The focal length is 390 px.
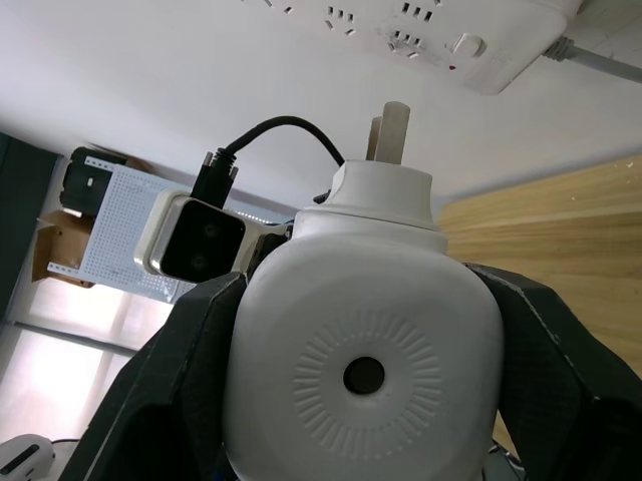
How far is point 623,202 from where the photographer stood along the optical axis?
0.338 m

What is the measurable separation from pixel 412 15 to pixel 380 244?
0.181m

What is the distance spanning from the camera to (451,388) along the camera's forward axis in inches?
3.04

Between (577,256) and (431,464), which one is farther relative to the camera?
(577,256)

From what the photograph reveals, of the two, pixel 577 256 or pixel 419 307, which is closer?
pixel 419 307

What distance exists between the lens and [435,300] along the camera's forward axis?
0.078 m

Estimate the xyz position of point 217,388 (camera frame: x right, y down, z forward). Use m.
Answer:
(-0.020, 0.028, 0.075)

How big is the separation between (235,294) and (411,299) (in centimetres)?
3.9

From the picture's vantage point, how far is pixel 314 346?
0.077 m

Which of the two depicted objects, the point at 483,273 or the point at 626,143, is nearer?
the point at 483,273

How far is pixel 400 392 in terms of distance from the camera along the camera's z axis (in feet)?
0.255

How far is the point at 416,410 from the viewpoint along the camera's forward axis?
0.077m

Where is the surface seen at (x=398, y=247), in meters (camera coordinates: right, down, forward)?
(0.016, 0.001, 0.081)

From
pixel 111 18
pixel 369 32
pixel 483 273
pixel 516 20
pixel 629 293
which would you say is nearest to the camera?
pixel 483 273

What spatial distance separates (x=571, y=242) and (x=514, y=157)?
0.147 meters

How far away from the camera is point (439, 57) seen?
9.11 inches

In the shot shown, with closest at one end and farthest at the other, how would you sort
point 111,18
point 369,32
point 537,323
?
point 537,323 → point 369,32 → point 111,18

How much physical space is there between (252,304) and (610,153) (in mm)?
458

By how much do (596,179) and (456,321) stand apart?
1.280 ft

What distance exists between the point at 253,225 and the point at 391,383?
5.99 inches

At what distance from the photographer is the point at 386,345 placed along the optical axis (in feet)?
0.257

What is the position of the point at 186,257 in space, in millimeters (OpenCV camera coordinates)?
(-70, 9, 202)

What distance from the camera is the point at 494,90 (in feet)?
0.795
